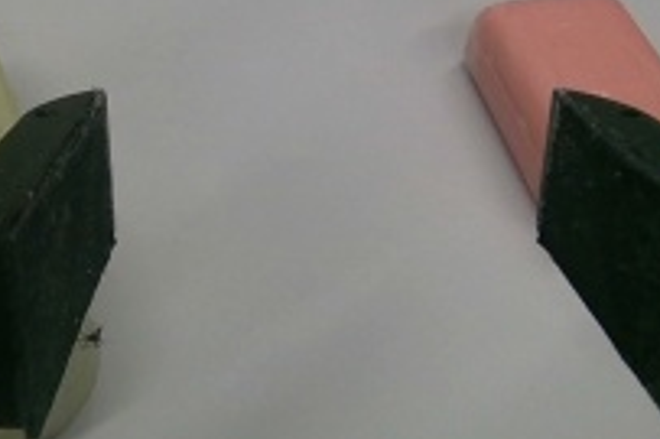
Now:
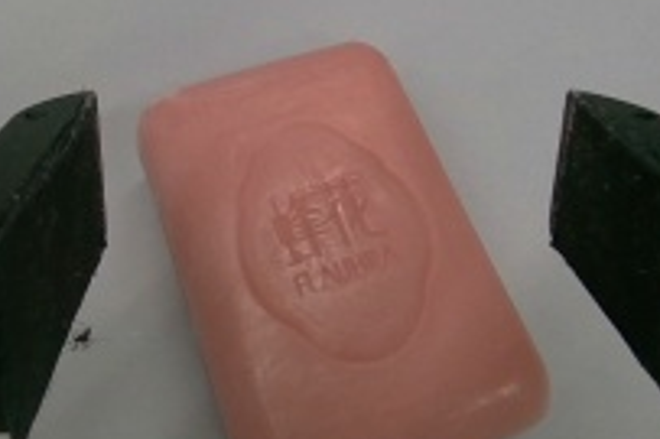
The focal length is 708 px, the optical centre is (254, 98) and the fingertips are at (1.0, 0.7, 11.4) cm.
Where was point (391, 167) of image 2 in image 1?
[633, 55]
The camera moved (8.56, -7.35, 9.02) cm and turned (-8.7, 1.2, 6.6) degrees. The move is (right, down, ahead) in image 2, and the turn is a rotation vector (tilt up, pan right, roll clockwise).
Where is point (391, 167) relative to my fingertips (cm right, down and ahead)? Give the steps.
In image 1: (633, 55)
Lens distortion: small
Corrected for the turn = (633, 55) rotated by (8.7, -1.2, -6.6) degrees = (610, -97)
Shift in y = -97 - 167 = -264 px
Pixels from centre = -97 - 98 = -195 px
Depth = (focal length × move down - pixels from centre × move ahead) / shift = (708 × (-7.35) - (-195) × 9.02) / (-264) = (-5203.8 - (-1758.9)) / (-264) = -3444.9 / (-264) = 13.0 cm
Right of the camera = (x - centre x) × depth / focal length = (391 - 254) × 13.0 / 708 = 2.5 cm
Down from the camera = (y - centre y) × depth / focal length = (167 - 98) × 13.0 / 708 = 1.3 cm
From the fingertips = (right, down, depth) - fingertips = (2.5, 1.3, 13.0) - (1.0, 0.7, 11.4) = (1.5, 0.6, 1.6) cm
Would the fingertips close on that exact spot? maybe
